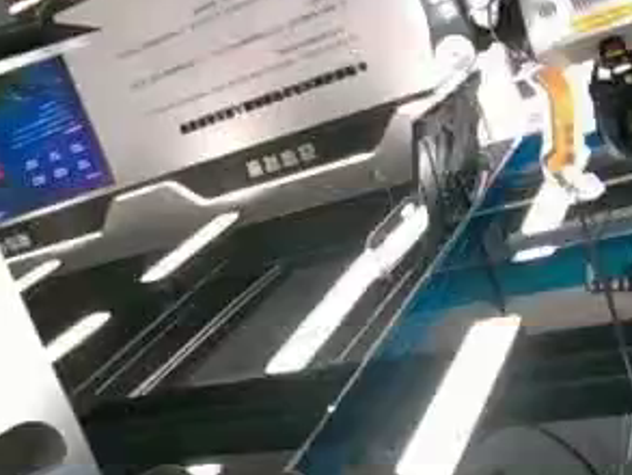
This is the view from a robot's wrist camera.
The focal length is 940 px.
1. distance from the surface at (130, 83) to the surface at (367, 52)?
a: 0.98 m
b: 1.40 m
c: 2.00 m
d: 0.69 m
c
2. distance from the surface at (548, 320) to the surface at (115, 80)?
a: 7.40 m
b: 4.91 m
b
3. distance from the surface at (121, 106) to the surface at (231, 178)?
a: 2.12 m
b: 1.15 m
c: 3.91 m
b
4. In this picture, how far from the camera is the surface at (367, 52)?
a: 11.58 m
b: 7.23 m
b
